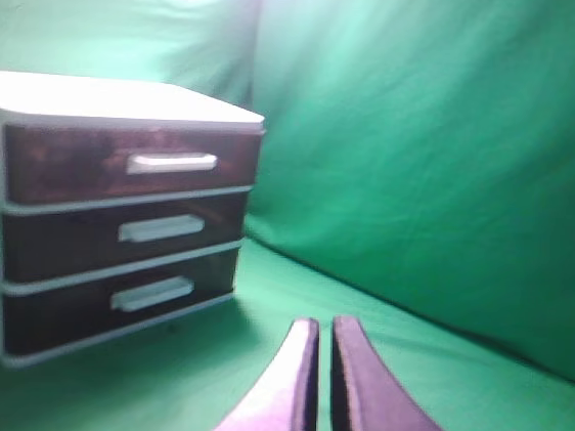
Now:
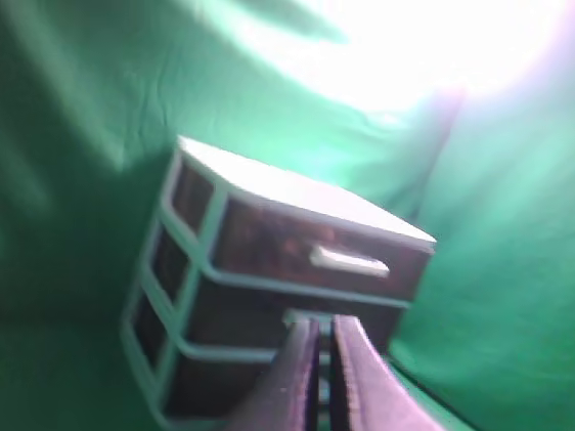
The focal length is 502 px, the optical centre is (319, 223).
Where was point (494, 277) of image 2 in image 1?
[331, 142]
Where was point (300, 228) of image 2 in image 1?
[105, 139]
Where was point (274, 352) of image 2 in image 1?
[119, 268]
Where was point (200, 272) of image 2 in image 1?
[0, 212]
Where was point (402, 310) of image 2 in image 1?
[248, 193]
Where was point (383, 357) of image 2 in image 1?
[238, 243]
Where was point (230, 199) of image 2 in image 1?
[6, 123]
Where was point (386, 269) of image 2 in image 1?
[216, 161]
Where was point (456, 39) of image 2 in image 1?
out of view
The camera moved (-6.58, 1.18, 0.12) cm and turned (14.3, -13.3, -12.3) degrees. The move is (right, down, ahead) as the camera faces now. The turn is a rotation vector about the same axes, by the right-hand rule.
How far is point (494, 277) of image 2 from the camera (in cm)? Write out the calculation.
Match in image 1: (331, 142)
Lens distortion: small
Corrected for the turn = (331, 142) rotated by (-14.3, 13.3, 12.3) degrees = (454, 284)
Parallax in x = 454 - 494 = -40 px
Pixels from centre = 454 - 319 = 135 px
Depth = (focal length * move right - pixels from centre * move ahead) / parallax = (502 * (-6.58) - 135 * 0.12) / (-40) = (-3303.16 - 16.2) / (-40) = -3319.36 / (-40) = 83.0 cm
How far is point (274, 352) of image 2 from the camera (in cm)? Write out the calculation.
Match in image 1: (119, 268)
Lens distortion: small
Corrected for the turn = (119, 268) rotated by (-14.3, 13.3, 12.3) degrees = (221, 361)
Parallax in x = 221 - 274 = -53 px
Pixels from centre = 221 - 319 = -98 px
Depth = (focal length * move right - pixels from centre * move ahead) / parallax = (502 * (-6.58) - (-98) * 0.12) / (-53) = (-3303.16 - (-11.76)) / (-53) = -3291.4 / (-53) = 62.1 cm
